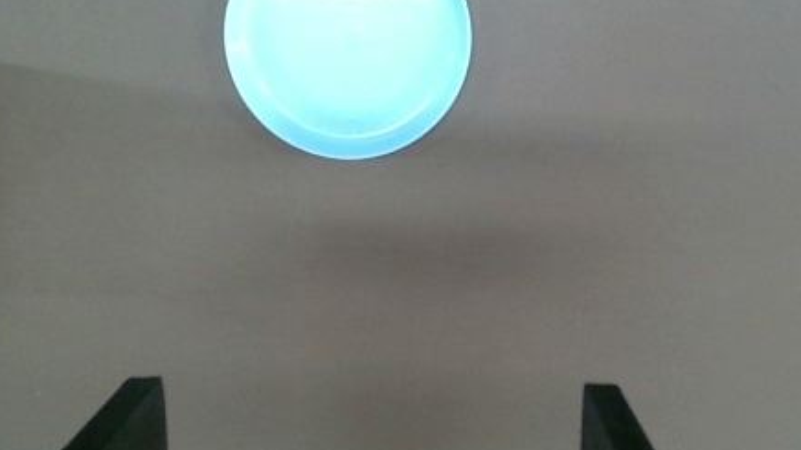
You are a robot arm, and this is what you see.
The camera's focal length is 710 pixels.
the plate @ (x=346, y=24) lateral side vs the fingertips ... left
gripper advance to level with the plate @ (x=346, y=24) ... 400 mm
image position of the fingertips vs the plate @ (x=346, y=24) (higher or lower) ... lower
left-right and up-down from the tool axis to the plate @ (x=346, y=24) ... left by 48 mm; up by 105 mm
